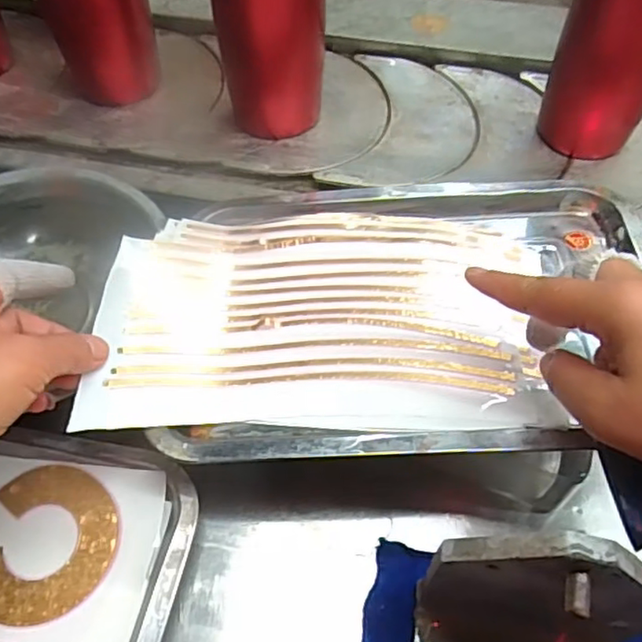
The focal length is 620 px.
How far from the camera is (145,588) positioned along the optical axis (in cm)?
33.3

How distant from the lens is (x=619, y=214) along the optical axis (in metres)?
0.414

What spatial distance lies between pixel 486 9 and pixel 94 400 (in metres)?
0.530

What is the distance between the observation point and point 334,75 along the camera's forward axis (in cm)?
57.0

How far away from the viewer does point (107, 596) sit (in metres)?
0.333

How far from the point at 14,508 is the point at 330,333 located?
0.687 feet

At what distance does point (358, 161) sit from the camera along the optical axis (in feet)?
1.649

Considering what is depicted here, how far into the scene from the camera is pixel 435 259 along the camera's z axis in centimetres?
40.9

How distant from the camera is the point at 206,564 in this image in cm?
35.2

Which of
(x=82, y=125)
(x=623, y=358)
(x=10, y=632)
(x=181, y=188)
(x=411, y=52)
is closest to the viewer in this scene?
(x=623, y=358)

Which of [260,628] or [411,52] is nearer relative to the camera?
[260,628]

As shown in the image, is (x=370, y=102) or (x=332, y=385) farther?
(x=370, y=102)

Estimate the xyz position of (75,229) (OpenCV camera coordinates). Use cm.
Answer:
(-18.3, -6.8, 46.4)

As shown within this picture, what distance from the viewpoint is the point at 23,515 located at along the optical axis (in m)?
0.358

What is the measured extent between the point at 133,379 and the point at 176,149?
0.794 ft

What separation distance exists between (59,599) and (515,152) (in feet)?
1.500

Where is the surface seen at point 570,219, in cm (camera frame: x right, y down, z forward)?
(17.3, -7.0, 43.0)

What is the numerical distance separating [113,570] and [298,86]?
374 millimetres

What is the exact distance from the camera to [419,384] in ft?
1.144

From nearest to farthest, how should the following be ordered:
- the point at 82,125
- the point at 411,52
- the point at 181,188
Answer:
the point at 181,188, the point at 82,125, the point at 411,52

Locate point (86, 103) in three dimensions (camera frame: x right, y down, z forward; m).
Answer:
(-0.210, -0.194, 0.556)

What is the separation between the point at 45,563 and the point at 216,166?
1.016 feet

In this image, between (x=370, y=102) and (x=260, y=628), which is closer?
(x=260, y=628)
